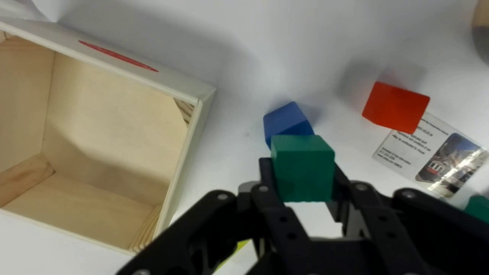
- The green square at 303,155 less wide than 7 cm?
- yes
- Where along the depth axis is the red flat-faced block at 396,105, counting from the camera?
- By my estimate, the red flat-faced block at 396,105 is 19.6 cm from the camera.
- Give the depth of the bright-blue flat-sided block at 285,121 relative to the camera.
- Measured from the camera, the bright-blue flat-sided block at 285,121 is 19.0 cm away.
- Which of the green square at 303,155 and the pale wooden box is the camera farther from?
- Between the green square at 303,155 and the pale wooden box, the more distant from the lens is the pale wooden box.
